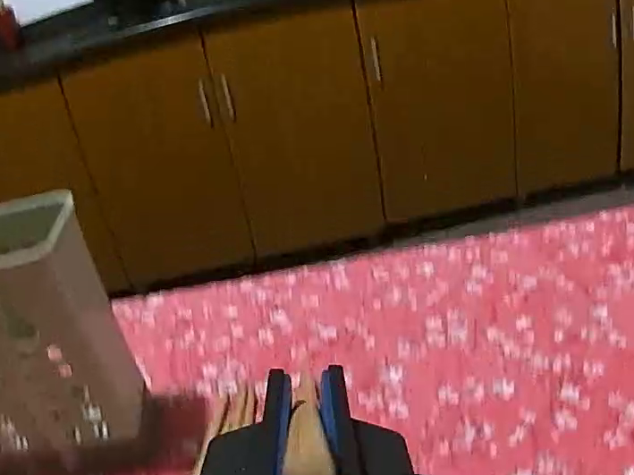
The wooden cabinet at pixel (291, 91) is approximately 0.364 m in width.
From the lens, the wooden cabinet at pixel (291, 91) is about 1.335 m away.
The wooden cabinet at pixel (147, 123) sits 1.323 m from the camera.
